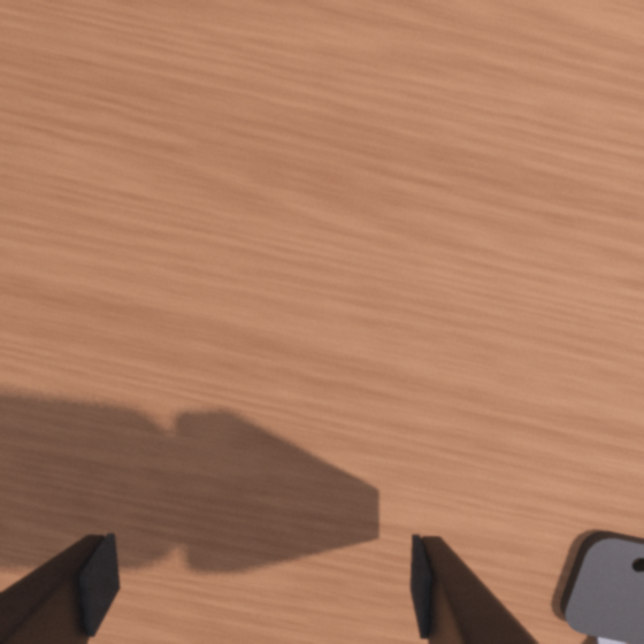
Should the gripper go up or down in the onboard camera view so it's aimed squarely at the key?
Down.
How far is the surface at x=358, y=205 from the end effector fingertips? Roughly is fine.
8 centimeters.
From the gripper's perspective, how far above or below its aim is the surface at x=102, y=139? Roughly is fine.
Up 9 centimeters.
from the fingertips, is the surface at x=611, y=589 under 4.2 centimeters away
No.
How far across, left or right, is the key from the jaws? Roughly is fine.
Right 8 centimeters.
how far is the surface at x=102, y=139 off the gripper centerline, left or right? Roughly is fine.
Left 3 centimeters.
